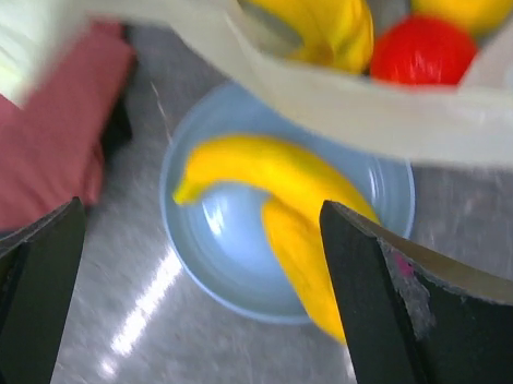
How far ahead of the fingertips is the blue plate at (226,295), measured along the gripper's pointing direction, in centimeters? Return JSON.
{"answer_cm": 5.3}
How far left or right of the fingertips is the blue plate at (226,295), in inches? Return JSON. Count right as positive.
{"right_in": 0.7}
